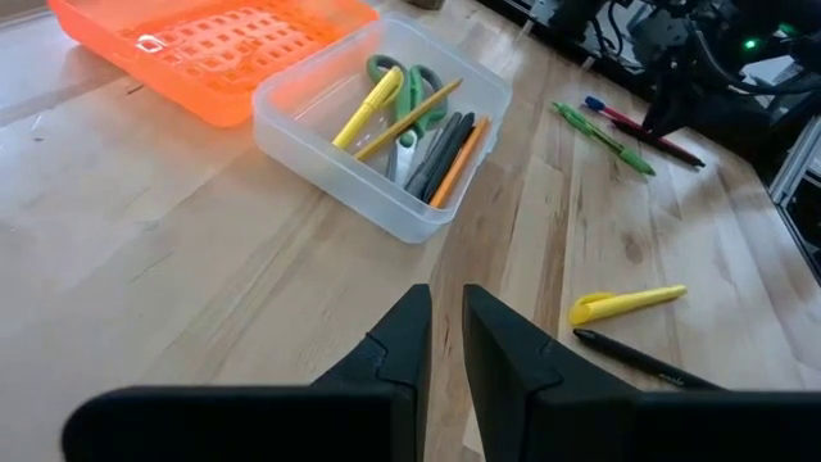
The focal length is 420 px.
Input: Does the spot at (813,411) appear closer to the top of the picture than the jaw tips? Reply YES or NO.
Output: NO
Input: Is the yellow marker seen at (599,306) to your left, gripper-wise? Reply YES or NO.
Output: NO
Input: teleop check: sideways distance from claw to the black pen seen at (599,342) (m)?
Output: right by 0.106 metres
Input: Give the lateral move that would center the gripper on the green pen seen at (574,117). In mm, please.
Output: right by 174 millimetres
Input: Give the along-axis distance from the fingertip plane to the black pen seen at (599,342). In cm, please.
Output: 12.5 centimetres
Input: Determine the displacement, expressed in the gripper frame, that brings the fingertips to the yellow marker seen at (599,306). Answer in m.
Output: right by 0.113 metres; down by 0.083 metres; forward by 0.146 metres
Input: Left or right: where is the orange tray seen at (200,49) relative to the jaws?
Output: left
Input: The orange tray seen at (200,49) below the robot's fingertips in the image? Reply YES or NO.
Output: NO
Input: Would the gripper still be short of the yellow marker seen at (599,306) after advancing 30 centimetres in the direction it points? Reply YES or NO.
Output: NO
